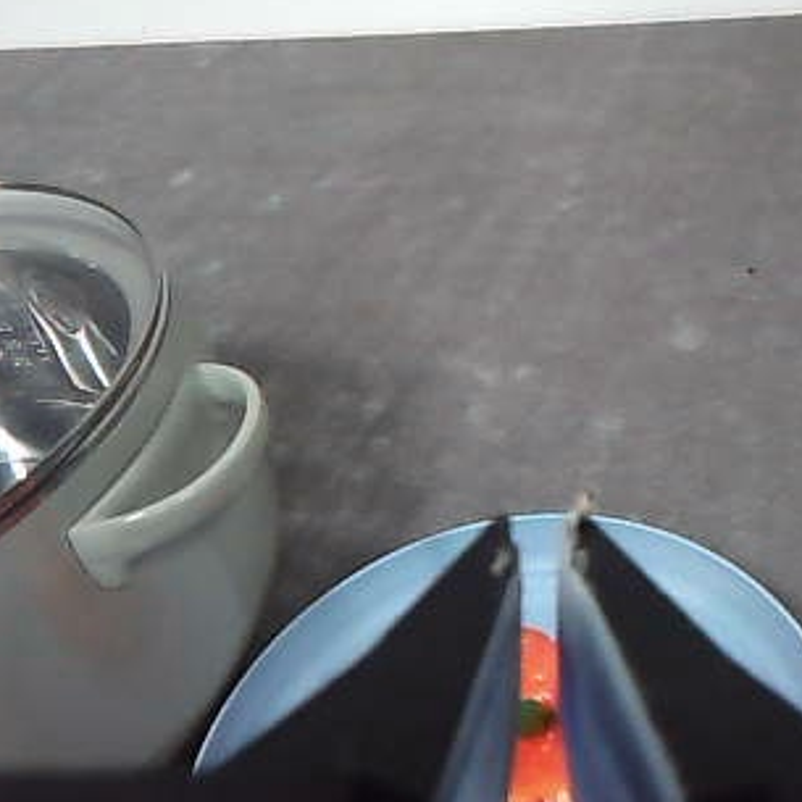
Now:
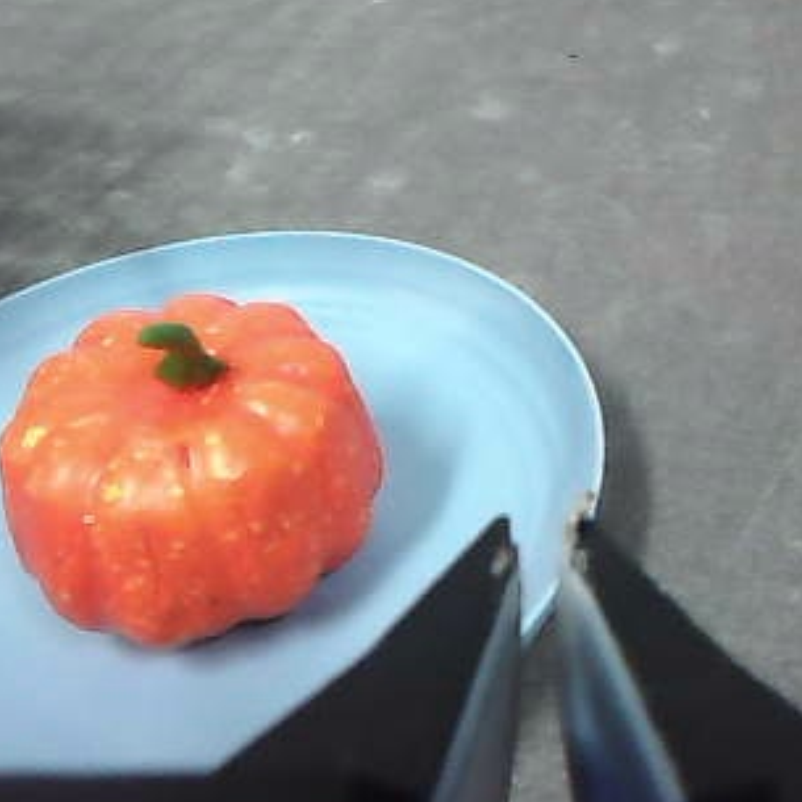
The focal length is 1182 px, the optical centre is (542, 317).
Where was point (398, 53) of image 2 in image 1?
[593, 270]
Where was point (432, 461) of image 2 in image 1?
hidden
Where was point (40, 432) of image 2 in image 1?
hidden
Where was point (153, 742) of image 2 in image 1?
out of view
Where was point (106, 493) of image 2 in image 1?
out of view
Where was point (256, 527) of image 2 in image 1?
out of view
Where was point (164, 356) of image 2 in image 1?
hidden
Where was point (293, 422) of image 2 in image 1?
hidden
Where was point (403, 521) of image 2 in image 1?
out of view
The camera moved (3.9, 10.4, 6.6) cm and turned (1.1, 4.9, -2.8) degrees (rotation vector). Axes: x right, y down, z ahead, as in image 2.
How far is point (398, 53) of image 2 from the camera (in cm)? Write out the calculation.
Same point in image 1: (593, 270)
Lens distortion: small
Without the rotation = (593, 270) rotated by (-1.1, -4.9, 2.8) degrees = (494, 293)
Disparity in y = 293 - 53 = 240 px
Pixels from centre = 293 - 317 = -24 px
Depth = (focal length * move down - pixels from centre * move ahead) / disparity = (1182 * 10.4 - (-24) * 6.6) / 240 = (12292.8 - (-158.4)) / 240 = 12451.2 / 240 = 51.9 cm
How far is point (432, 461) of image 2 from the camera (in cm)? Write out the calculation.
Same point in image 1: hidden, so can't triangulate
Depth by eye ~ 30.4 cm
